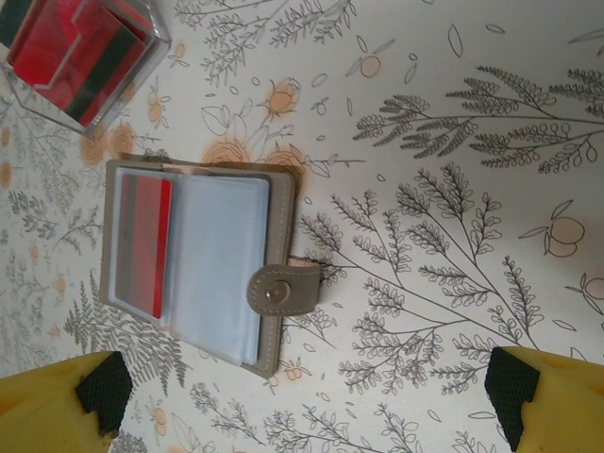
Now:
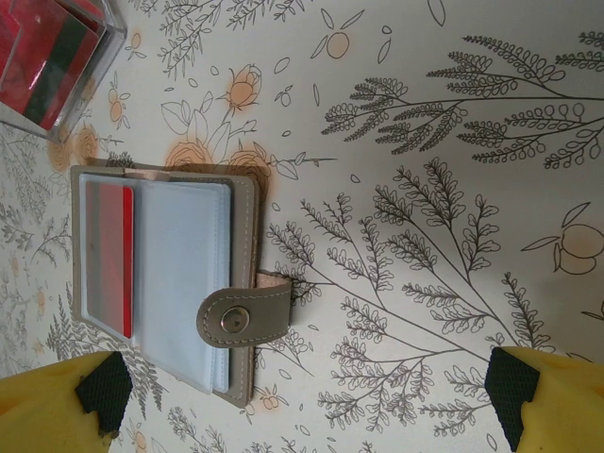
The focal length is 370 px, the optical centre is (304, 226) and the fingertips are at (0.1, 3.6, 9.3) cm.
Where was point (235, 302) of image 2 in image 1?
[280, 276]
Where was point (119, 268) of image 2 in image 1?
[153, 254]
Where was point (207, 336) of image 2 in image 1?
[254, 304]
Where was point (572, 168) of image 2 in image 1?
[560, 173]
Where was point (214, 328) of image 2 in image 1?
[261, 298]
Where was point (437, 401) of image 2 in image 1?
[445, 365]
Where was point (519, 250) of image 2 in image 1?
[517, 238]
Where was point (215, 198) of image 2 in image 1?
[255, 191]
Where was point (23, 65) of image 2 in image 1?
[73, 68]
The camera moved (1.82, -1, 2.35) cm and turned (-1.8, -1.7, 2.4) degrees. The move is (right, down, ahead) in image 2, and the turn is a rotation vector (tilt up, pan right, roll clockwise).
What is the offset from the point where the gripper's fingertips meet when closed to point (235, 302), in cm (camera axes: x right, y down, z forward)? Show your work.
Same point in image 1: (280, 276)
Lens distortion: small
Corrected for the turn = (280, 276) rotated by (1.8, 1.7, -2.4) degrees = (293, 265)
Disparity in x = 293 - 235 = 58 px
Pixels from centre = 293 - 304 = -11 px
Depth = (focal length · move right - pixels from centre · move ahead) / disparity = (370 · 1.82 - (-11) · 2.35) / 58 = (673.4 - (-25.85)) / 58 = 699.25 / 58 = 12.1 cm
Right of the camera = (x - centre x) · depth / focal length = (235 - 304) · 12.1 / 370 = -2.3 cm
Down from the camera = (y - centre y) · depth / focal length = (302 - 226) · 12.1 / 370 = 2.5 cm
Offset = (right, down, depth) - fingertips = (-2.3, 2.5, 12.1) - (0.1, 3.6, 9.3) = (-2.4, -1.1, 2.8) cm
Between the fingers? no
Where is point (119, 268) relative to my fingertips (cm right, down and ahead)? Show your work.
Same point in image 1: (153, 254)
Lens distortion: small
Corrected for the turn = (153, 254) rotated by (1.8, 1.7, -2.4) degrees = (167, 248)
Disparity in x = 167 - 119 = 48 px
Pixels from centre = 167 - 304 = -137 px
Depth = (focal length · move right - pixels from centre · move ahead) / disparity = (370 · 1.82 - (-137) · 2.35) / 48 = (673.4 - (-321.95)) / 48 = 995.35 / 48 = 20.7 cm
Right of the camera ≈ -10.5 cm
Down from the camera ≈ 2.4 cm
Offset = (right, down, depth) - fingertips = (-10.5, 2.4, 20.7) - (0.1, 3.6, 9.3) = (-10.6, -1.2, 11.4) cm
Between the fingers? no
